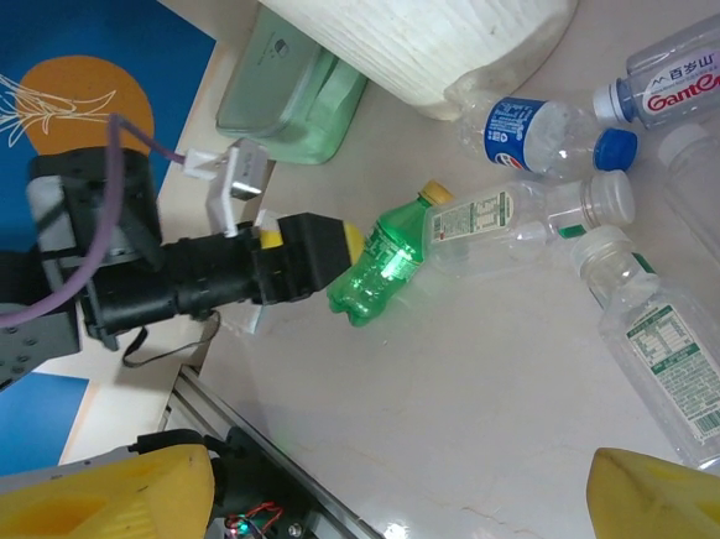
Operator: If someone said the blue-capped bottle at <551, 139> is to the right of the yellow cap at <433, 190> in this photo, would they be right?
Robot: Yes.
Operator: Suppose a sheet of paper hides the photo's right half. Would most of the blue-capped bottle at <551, 139> be hidden?
Robot: Yes.
